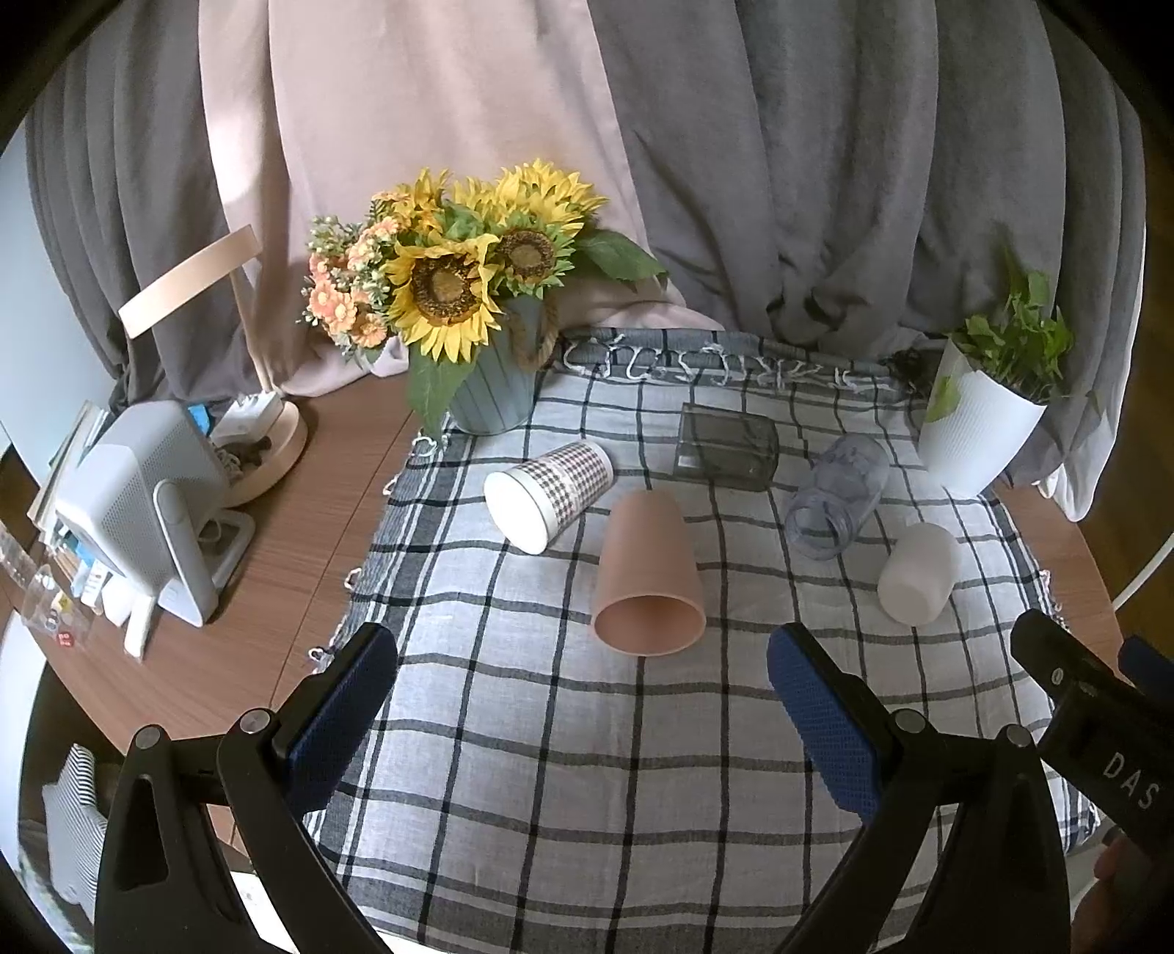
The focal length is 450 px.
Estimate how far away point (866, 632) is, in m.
0.30
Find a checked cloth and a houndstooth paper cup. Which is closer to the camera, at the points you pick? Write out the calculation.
Checked cloth: at (540, 789), depth ~ 24.2 cm
Houndstooth paper cup: at (532, 501), depth ~ 32.5 cm
Depths: 24.2 < 32.5
Closer to the camera: checked cloth
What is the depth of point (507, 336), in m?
0.38
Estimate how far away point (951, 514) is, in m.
0.37
